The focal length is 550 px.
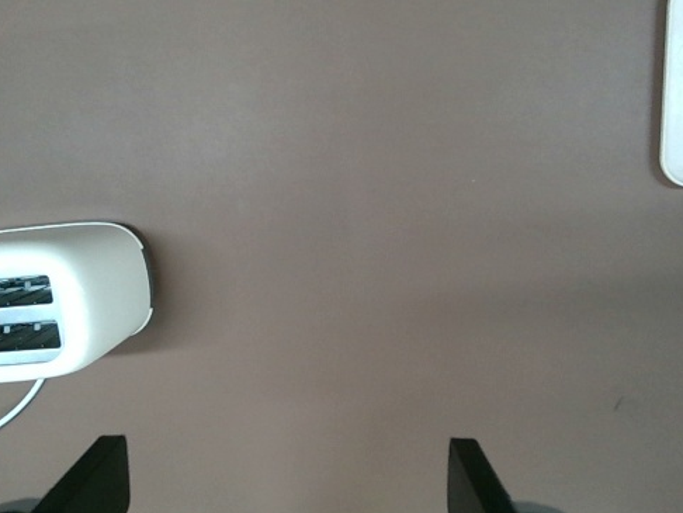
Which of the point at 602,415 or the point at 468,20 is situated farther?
the point at 602,415

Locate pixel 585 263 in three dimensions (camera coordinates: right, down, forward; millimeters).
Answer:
(274, 8, 620)

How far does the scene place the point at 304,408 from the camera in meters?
0.650

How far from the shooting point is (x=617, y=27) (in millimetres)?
582

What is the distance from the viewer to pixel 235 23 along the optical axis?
0.585 m

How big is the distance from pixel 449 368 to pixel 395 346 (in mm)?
68

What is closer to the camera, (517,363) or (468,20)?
(468,20)

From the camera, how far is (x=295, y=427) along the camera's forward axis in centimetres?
65.4

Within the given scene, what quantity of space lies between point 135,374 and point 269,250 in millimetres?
225

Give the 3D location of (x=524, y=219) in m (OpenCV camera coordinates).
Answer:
(0.204, -0.040, 0.614)

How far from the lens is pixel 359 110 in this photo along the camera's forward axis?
1.961ft

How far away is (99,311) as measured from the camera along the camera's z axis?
0.495 metres

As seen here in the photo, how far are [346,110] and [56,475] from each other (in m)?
0.575

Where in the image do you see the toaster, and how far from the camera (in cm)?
(10, 316), 49.1 cm

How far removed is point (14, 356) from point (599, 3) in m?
0.680

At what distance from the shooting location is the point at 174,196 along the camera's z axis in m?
0.614

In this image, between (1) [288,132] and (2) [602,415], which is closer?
(1) [288,132]

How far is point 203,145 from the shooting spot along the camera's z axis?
1.984 feet
